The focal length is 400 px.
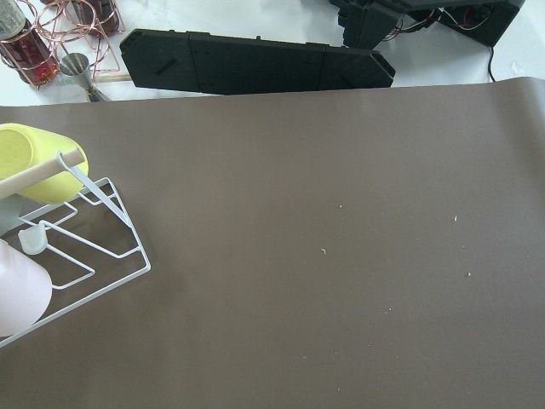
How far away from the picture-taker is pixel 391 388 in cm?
43.5

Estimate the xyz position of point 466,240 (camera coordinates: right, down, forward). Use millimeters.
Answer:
(243, 43, 497)

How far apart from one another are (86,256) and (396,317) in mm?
374

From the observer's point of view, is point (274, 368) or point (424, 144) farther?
point (424, 144)

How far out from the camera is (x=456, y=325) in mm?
460

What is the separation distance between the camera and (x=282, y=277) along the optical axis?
1.556 feet

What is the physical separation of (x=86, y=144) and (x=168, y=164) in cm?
11.4

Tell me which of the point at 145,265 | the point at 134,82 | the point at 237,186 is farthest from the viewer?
the point at 134,82

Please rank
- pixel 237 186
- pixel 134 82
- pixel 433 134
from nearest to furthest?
pixel 237 186, pixel 433 134, pixel 134 82

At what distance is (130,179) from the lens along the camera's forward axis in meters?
0.513

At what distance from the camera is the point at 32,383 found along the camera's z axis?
0.426 metres

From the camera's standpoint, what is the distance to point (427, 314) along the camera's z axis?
46.4 cm

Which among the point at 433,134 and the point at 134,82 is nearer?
the point at 433,134

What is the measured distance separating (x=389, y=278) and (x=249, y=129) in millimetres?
266

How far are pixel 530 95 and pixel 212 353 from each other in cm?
56.2

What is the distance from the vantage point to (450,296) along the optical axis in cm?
47.2

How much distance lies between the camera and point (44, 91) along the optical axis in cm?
66.5

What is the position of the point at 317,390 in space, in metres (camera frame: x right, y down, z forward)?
(0.048, 0.201, 0.432)

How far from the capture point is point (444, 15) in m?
0.721

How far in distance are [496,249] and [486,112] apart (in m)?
0.202

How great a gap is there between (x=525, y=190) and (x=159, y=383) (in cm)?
51.4

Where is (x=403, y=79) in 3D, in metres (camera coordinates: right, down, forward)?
(0.229, -0.224, 0.697)
